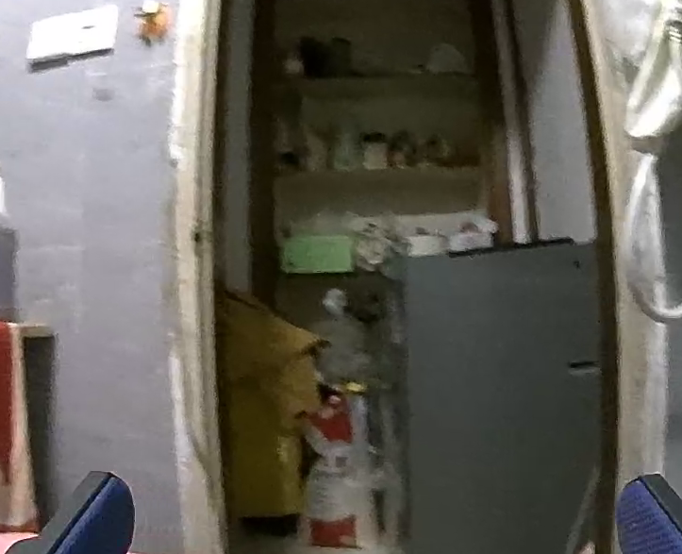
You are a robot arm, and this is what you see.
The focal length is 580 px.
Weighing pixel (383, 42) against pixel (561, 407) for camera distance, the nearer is pixel (561, 407).
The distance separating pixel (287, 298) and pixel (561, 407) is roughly 110.0 cm.
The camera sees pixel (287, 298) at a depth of 202.9 cm.
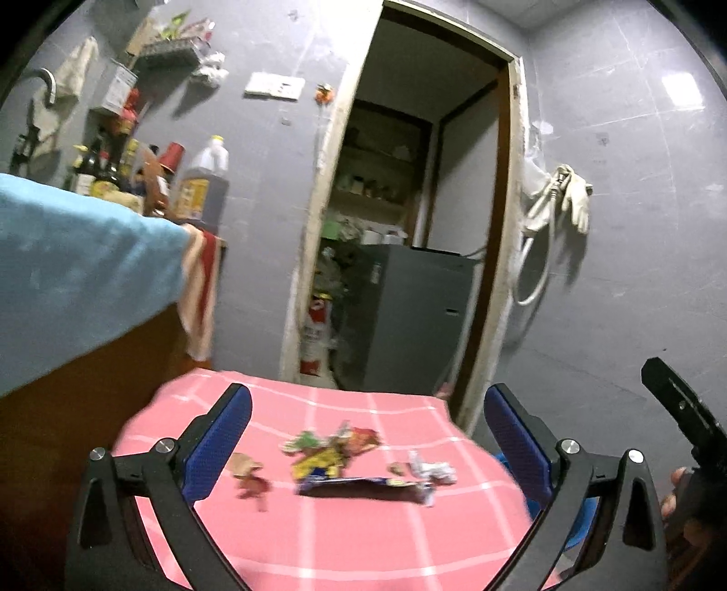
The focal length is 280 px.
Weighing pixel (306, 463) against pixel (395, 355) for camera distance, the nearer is pixel (306, 463).
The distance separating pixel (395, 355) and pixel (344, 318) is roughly 49.9 cm.
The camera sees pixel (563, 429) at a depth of 67.8 cm.
